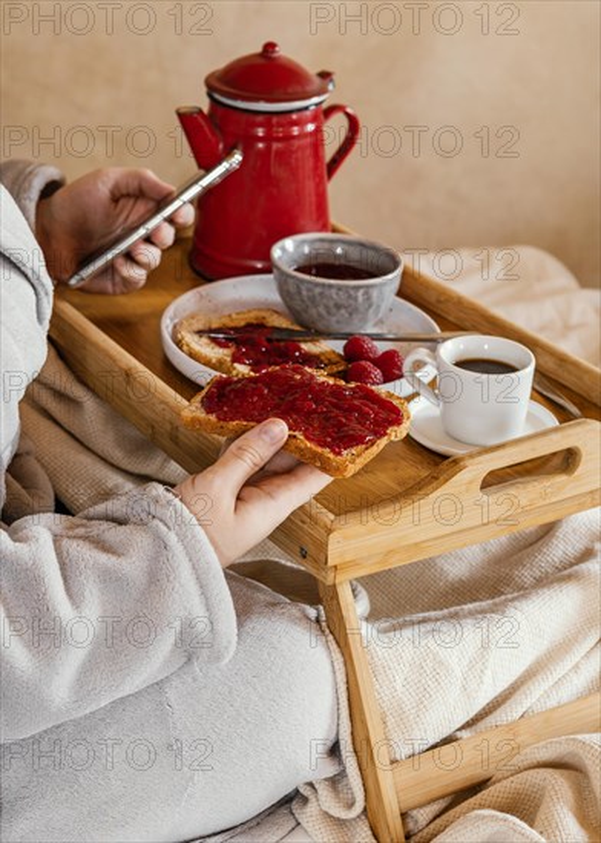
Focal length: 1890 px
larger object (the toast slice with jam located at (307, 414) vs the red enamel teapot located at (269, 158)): the red enamel teapot
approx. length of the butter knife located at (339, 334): 0.21 metres
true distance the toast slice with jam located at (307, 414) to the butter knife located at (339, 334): 0.20 metres
